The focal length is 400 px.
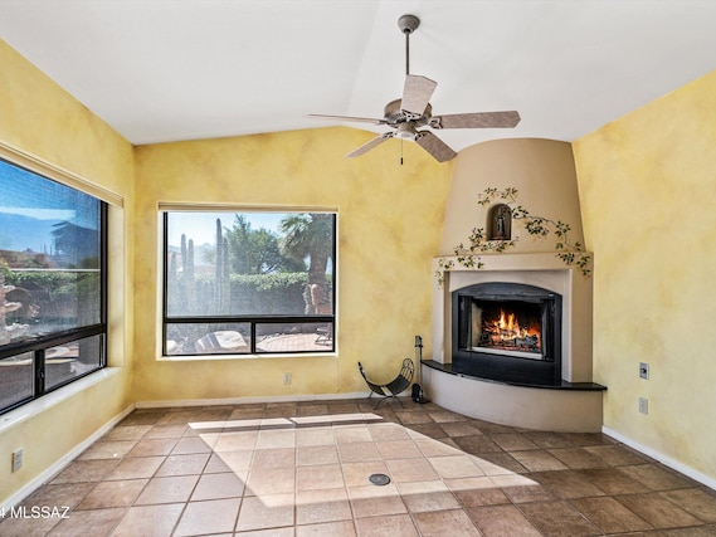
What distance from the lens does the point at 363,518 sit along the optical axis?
7.53 ft

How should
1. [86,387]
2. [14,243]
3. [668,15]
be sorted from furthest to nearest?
[86,387], [14,243], [668,15]

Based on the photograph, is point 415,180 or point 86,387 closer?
point 86,387

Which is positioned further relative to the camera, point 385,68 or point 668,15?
point 385,68

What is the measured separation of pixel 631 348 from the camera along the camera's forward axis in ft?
10.6

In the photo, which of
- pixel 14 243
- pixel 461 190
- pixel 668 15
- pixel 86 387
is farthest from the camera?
pixel 461 190

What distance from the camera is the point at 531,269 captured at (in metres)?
3.74

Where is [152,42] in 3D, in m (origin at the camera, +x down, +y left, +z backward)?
(-1.34, 1.21, -2.39)

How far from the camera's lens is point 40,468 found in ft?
8.73

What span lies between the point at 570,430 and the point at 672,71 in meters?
2.87

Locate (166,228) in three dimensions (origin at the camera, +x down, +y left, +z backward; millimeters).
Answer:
(-427, 2026, -4292)

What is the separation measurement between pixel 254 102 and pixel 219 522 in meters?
3.08

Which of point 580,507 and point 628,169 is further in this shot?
point 628,169

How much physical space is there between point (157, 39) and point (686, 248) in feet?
12.1

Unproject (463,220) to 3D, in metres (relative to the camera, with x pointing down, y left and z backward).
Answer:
(-0.50, -1.10, -4.16)

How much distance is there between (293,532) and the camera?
7.15 feet

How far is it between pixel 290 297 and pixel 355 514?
2487mm

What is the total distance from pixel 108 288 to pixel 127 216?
71 centimetres

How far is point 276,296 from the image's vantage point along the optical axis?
440cm

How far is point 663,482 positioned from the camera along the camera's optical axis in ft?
8.80

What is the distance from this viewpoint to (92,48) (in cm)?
239

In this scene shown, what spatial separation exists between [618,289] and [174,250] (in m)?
4.26

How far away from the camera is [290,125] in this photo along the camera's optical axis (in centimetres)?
412
